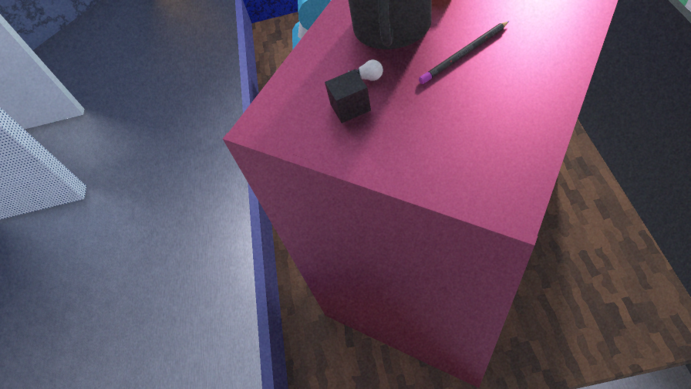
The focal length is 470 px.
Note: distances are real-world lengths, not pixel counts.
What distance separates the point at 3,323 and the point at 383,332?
1.747m

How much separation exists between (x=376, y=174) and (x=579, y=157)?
2.628 ft

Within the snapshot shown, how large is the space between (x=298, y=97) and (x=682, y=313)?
31.72 inches

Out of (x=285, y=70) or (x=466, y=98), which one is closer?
(x=466, y=98)

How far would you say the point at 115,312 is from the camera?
1778mm

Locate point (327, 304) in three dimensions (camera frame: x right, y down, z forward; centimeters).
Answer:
(-3.3, 20.2, 85.8)

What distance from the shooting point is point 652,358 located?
81.0 centimetres

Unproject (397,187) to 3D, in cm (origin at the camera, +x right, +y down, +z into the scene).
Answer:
(4.7, -0.7, 41.9)

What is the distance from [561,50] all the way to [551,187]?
172mm

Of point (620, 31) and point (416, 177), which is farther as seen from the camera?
point (620, 31)

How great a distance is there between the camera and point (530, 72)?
469 mm

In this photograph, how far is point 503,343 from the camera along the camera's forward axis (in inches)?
33.91

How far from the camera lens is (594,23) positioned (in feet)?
1.617

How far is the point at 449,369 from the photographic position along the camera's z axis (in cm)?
81.9

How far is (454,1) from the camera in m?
0.549

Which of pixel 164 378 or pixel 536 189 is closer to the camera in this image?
pixel 536 189

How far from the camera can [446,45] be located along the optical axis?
1.672ft

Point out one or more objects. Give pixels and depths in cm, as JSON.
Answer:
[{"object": "pen", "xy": [462, 52], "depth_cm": 49.0}, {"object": "bulb", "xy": [370, 70], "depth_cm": 48.2}, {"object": "block", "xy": [348, 96], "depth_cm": 44.7}]
